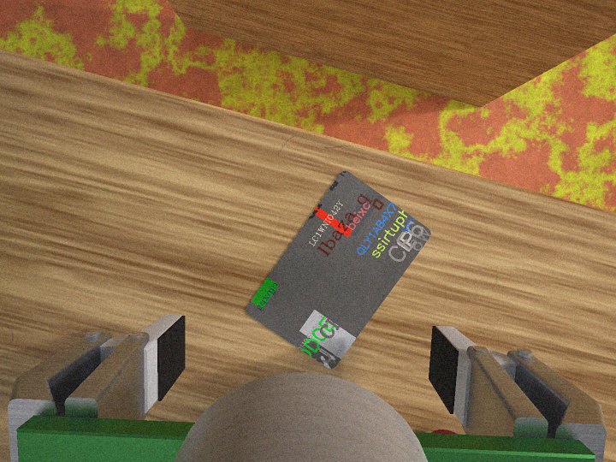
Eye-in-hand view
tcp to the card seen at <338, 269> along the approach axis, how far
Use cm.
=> 2.5 centimetres
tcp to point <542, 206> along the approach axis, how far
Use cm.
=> 2.9 centimetres
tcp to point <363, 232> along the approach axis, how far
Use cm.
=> 2.6 centimetres
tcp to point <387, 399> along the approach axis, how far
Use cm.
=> 2.5 centimetres
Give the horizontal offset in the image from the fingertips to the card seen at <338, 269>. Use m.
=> right 0.015 metres
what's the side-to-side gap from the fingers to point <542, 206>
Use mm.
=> right 115 millimetres
